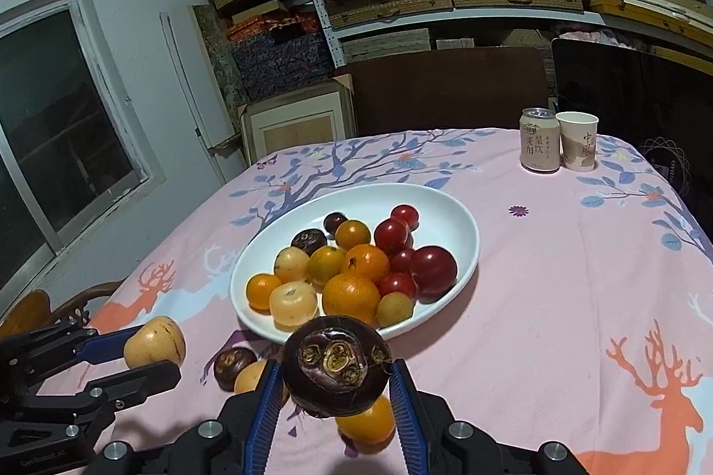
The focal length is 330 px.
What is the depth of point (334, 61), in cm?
124.0
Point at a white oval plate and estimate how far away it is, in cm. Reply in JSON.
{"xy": [448, 224], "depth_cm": 33.3}
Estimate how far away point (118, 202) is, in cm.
119.9
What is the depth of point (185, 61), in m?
1.21
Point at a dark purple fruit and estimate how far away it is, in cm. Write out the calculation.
Position in the image: (336, 361)
Endpoints: (282, 366), (389, 366)
Apparent span = 389 - 282 = 107 px
Physical span ~ 4.0 cm
Distance from the camera = focal length * physical span / apparent span = 330 * 4.0 / 107 = 12.3 cm
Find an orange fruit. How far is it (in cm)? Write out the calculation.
Position in the image: (348, 294)
Endpoints: (323, 289), (378, 302)
Apparent span = sqrt((378 - 323)**2 + (302 - 289)**2) = 57 px
Physical span ~ 4.4 cm
Distance from the camera = focal length * physical span / apparent span = 330 * 4.4 / 57 = 25.5 cm
